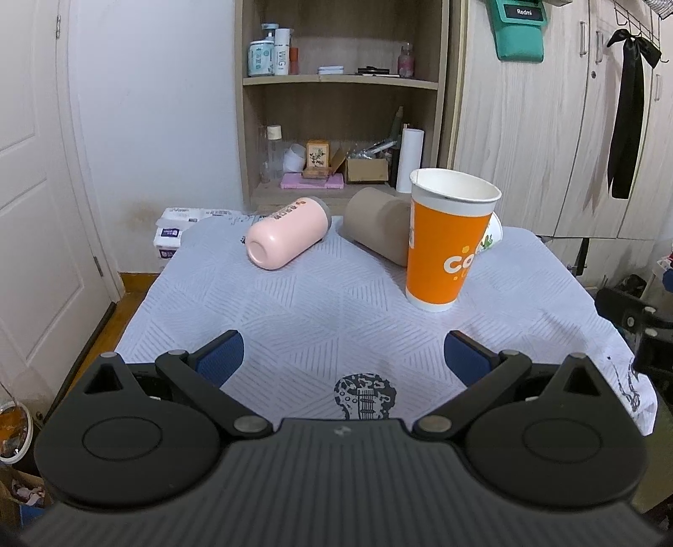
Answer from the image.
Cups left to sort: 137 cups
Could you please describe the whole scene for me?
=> A black gripper reaches over a table covered with a pale patterned cloth, where some cups and similar containers are standing or lying. Behind the table are an open shelf unit with assorted items and a light-coloured wardrobe. A white door is on the left.
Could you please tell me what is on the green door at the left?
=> The door at the left is actually white, not green.
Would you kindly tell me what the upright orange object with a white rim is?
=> A paper cup.
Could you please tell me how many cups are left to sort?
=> There are 137 cups left to sort.
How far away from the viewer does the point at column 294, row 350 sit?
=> 10.7 inches
